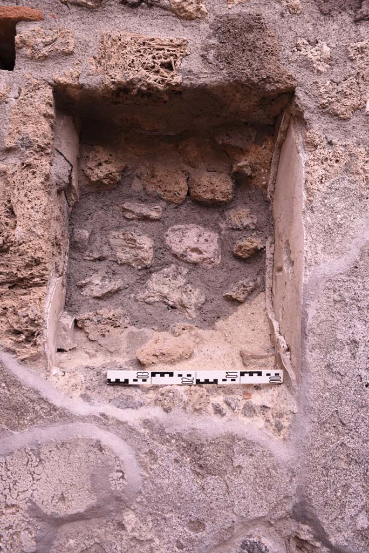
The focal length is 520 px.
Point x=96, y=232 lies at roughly 127 centimetres from the camera.
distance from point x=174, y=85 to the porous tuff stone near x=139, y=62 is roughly 9 centimetres
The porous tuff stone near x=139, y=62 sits 113 centimetres from the camera.
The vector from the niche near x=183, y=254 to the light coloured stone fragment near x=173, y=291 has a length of 10 centimetres.
